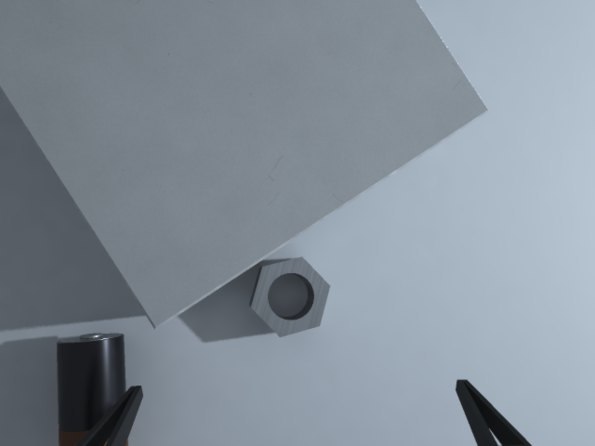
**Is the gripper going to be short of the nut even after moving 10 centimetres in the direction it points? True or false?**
false

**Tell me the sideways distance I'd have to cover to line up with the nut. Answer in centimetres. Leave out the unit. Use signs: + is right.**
0.6

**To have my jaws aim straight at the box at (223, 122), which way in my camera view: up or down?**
up

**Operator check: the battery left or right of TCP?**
left

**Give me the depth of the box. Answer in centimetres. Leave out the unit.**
15.3

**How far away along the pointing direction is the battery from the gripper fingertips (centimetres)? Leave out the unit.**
2.4

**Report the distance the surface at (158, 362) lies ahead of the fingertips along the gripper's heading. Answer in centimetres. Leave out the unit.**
5.0

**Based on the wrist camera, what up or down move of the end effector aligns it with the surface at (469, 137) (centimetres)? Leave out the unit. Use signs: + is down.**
-5.6

